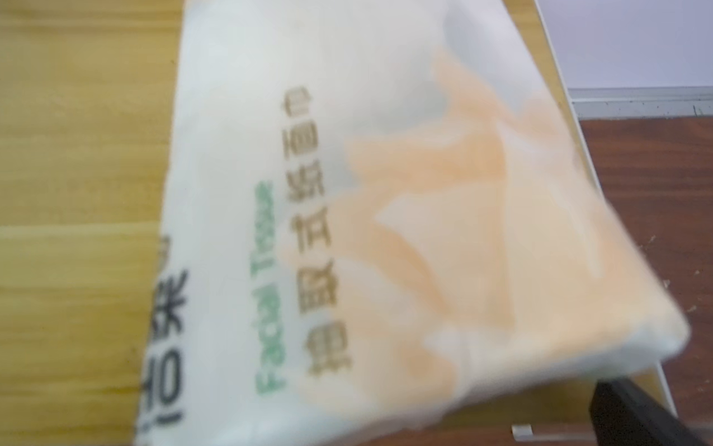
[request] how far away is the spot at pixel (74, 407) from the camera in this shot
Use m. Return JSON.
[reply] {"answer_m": 0.105}
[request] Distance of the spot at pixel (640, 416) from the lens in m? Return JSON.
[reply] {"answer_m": 0.074}
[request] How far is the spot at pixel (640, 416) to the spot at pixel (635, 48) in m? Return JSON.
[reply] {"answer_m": 0.376}
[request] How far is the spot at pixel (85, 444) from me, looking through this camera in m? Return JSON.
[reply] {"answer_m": 0.102}
